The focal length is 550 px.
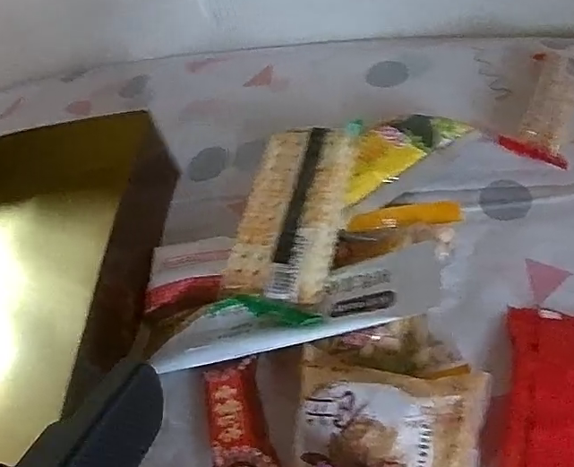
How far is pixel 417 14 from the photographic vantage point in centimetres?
41.6

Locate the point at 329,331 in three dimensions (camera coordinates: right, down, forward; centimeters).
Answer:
(1.8, 4.3, 23.7)

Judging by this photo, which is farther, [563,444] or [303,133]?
[303,133]

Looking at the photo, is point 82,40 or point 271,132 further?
point 82,40

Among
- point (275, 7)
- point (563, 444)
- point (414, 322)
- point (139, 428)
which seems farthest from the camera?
point (275, 7)

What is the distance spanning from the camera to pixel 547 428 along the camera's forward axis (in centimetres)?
21.2

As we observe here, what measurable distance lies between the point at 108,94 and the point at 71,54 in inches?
3.28

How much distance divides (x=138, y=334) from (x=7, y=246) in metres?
0.179

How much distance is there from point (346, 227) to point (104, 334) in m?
0.136

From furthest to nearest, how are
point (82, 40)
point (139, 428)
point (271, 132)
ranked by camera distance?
point (82, 40) > point (271, 132) > point (139, 428)

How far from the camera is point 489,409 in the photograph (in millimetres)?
239

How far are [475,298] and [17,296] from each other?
308 millimetres

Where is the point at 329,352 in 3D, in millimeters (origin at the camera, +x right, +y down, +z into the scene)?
(19, 55, 248)

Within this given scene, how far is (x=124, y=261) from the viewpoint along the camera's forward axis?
0.295 metres

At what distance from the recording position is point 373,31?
1.437 feet

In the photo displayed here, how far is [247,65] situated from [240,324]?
0.257m

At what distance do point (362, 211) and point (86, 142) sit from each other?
219 mm

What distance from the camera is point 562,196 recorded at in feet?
0.967

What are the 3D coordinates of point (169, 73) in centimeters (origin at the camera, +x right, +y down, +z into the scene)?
(-10.8, -14.0, 47.1)

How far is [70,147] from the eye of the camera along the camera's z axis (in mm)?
388

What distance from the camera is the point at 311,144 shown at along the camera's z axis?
0.897 ft

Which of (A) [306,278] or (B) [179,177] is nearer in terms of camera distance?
(A) [306,278]

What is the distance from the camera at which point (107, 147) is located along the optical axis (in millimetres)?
382
